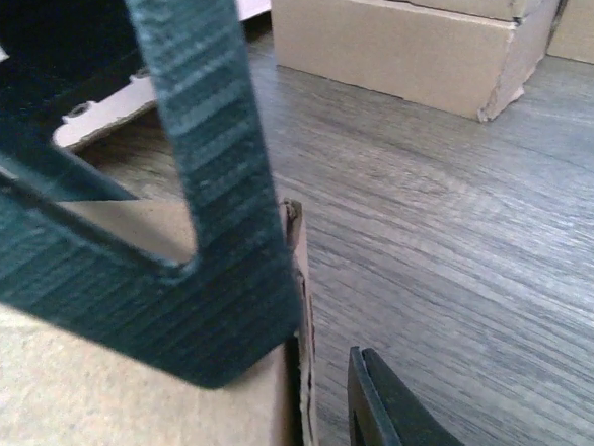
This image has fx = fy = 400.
How far is the surface at [319, 388] from where the picture was taken?
Answer: 14.2 cm.
How far is the surface at [453, 280] from where the picture was taken?
Answer: 17.4 cm.
How far is the surface at [354, 391] from where the picture was taken?
Answer: 8.5 cm.
How far is the surface at [497, 442] from where the picture was taken?
Answer: 12.7 cm.
How far is the surface at [113, 423] from where the picture was taken?
Answer: 4.9 cm.
How far is the surface at [319, 211] from where the picture was taken?
Answer: 21.0 cm.
